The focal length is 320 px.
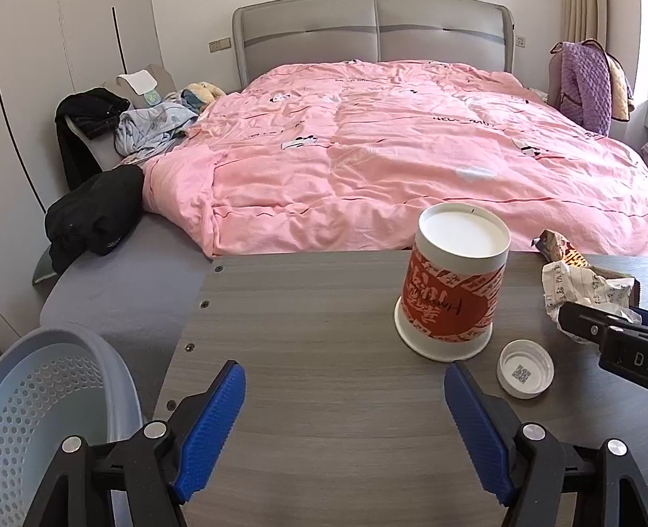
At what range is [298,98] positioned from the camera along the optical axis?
1.18m

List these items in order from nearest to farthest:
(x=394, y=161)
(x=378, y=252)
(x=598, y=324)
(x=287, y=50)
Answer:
1. (x=598, y=324)
2. (x=378, y=252)
3. (x=394, y=161)
4. (x=287, y=50)

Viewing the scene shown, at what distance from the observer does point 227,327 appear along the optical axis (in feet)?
0.75

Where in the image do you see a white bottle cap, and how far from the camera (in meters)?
(525, 369), 0.168 meters

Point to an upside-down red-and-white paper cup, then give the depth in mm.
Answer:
[451,290], 155 mm

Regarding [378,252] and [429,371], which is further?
[378,252]

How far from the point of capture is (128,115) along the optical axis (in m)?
1.20

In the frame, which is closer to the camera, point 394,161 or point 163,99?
point 394,161

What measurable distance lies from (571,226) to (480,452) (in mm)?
501

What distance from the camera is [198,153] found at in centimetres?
67.7

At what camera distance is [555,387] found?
0.509ft

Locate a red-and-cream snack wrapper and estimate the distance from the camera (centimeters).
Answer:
(562, 248), 23.3 centimeters

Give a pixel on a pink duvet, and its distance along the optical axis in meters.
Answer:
(394, 156), 0.581 meters

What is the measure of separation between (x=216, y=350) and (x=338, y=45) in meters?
2.07

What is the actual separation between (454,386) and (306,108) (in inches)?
42.79

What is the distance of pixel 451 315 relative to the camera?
0.16 meters

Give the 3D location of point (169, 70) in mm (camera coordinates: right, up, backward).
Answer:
(-1246, 1561, -1964)

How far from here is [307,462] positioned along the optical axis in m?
0.15

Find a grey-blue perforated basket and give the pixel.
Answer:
(34, 435)

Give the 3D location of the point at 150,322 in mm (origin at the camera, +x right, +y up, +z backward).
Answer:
(-269, -85, -430)

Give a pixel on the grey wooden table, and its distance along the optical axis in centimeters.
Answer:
(323, 311), 22.9 centimeters

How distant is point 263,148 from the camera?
2.438ft

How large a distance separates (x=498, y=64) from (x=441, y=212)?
2.22 m
